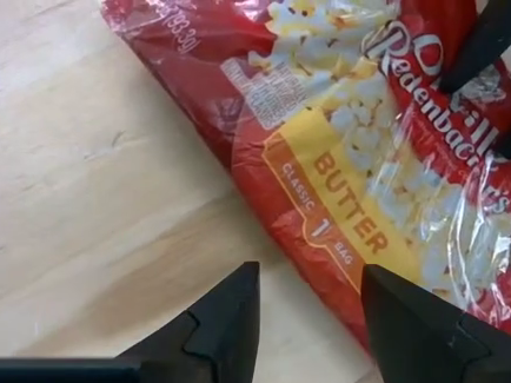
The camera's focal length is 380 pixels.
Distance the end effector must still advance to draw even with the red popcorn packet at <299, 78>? The remaining forward travel before the fingers are even with the red popcorn packet at <299, 78> is 2.1cm.
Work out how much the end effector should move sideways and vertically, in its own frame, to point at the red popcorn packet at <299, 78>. The sideways and vertical offset from the gripper's axis to the red popcorn packet at <299, 78> is 0.3cm to the left and 5.5cm up.
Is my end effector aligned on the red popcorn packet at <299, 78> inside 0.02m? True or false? false
